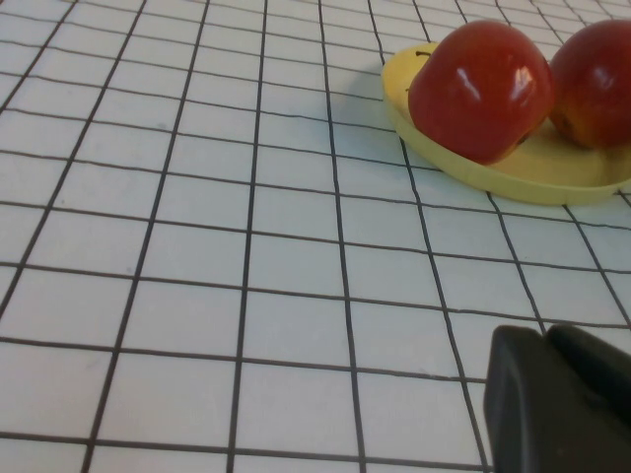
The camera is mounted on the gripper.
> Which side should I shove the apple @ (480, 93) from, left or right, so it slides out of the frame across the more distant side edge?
right
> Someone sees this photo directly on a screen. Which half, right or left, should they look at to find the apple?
right
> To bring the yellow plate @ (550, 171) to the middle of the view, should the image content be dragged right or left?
left
